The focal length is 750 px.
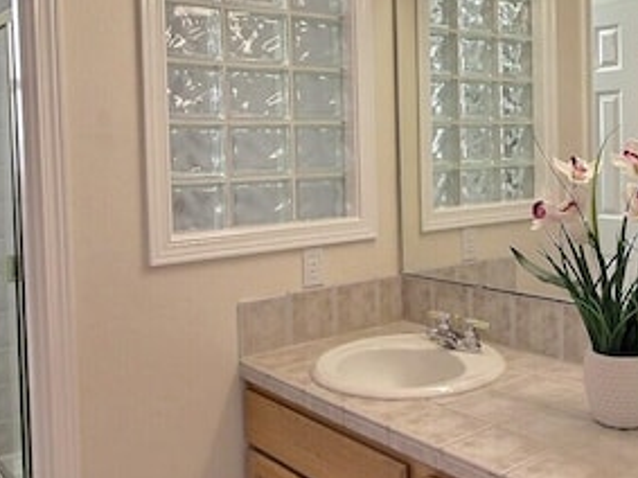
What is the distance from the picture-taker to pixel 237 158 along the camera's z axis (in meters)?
2.02

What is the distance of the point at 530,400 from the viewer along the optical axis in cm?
158

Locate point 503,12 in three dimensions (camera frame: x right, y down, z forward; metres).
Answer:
(0.50, -0.61, 1.95)

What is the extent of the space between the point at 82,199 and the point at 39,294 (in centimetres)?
23

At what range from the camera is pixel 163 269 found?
1888 millimetres

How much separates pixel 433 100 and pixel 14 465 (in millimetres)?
2127

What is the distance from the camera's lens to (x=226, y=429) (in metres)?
2.03

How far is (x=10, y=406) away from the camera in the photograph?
10.1ft

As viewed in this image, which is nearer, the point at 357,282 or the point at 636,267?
the point at 636,267

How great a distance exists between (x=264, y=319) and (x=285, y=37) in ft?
2.51

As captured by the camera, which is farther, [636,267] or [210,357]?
[210,357]

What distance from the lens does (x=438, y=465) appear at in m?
1.39

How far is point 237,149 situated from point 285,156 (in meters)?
0.14

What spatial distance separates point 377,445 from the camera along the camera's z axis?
1.57 metres

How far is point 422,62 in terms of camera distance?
7.09 feet

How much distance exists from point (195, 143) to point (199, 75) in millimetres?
173

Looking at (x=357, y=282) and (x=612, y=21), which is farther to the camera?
(x=357, y=282)

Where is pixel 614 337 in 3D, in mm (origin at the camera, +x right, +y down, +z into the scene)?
(560, 186, 1393)

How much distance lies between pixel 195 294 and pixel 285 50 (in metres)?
0.69

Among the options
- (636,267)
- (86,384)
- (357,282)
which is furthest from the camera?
(357,282)

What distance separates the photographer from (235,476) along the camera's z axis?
6.77 feet

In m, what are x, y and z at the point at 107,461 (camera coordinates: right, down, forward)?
(-0.48, 0.51, 1.87)

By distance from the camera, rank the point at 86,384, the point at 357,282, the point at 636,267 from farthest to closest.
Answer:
the point at 357,282 → the point at 86,384 → the point at 636,267
